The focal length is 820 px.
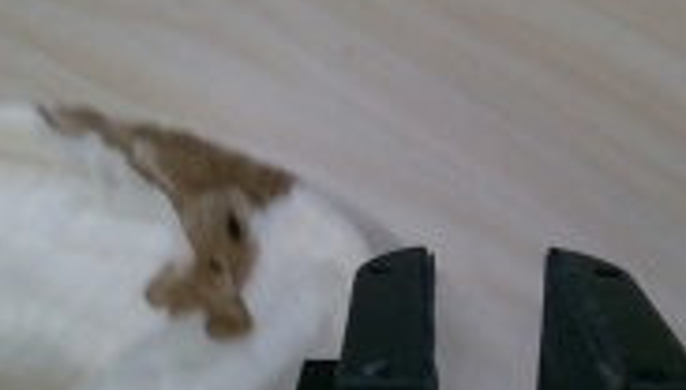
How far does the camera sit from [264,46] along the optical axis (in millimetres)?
197

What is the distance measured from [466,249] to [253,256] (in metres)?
0.042

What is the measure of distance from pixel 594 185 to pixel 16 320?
117 millimetres

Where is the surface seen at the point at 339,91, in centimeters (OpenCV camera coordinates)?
(0.0, -2.3, 18.7)

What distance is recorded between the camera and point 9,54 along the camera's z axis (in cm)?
20.6

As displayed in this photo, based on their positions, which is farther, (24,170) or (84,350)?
(24,170)

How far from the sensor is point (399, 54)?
0.191 m

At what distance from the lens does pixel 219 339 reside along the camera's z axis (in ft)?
0.477

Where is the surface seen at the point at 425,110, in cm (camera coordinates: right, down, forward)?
(1.9, -1.8, 18.1)

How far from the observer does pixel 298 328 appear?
14.4cm

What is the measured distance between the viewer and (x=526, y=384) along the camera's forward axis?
0.144 meters

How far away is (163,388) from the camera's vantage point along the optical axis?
0.138 metres

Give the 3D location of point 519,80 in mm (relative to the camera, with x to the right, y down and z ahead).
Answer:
(40, -25, 182)

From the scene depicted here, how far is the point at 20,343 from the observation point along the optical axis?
0.512 ft

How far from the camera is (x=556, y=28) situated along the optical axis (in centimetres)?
18.9

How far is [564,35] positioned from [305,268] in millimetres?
85

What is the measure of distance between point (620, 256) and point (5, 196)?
12.6 centimetres

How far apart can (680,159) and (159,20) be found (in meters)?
0.126

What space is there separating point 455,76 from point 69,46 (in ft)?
0.308
